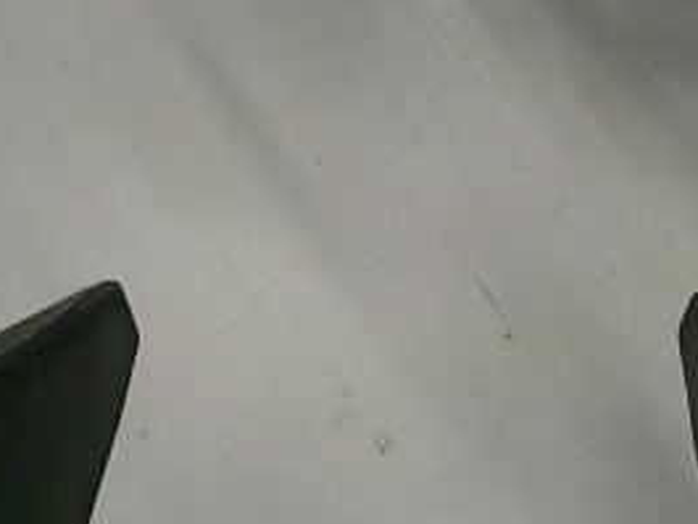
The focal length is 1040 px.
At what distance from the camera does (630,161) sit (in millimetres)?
300

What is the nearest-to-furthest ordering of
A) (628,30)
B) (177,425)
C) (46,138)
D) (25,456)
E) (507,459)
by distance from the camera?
(25,456), (507,459), (628,30), (177,425), (46,138)

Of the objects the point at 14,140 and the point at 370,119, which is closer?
the point at 370,119

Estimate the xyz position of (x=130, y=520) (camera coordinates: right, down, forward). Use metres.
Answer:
(-0.066, 0.079, 0.330)

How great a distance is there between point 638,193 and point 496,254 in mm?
46

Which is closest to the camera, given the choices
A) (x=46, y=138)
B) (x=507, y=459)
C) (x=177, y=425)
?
(x=507, y=459)

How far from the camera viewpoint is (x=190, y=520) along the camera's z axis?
32.1 cm

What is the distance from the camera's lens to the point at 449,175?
323mm

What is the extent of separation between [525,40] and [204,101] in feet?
0.39

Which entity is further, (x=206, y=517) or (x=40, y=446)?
(x=206, y=517)

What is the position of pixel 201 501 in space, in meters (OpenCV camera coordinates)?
(-0.044, 0.072, 0.322)

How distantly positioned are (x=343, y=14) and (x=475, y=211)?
9.3cm

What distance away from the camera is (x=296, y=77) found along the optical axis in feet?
1.18

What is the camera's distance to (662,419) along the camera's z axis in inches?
10.76

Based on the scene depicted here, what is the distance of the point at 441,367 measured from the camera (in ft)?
1.00

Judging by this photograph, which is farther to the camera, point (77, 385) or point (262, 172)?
point (262, 172)

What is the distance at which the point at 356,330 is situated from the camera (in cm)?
31.9

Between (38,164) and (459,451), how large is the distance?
0.20 meters

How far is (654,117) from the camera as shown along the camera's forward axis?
30.1cm

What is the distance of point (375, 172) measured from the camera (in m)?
0.33

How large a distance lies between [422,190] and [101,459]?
195 millimetres

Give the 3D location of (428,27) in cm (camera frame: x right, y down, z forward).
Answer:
(2.7, -7.9, 34.4)

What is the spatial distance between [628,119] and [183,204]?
0.503 feet
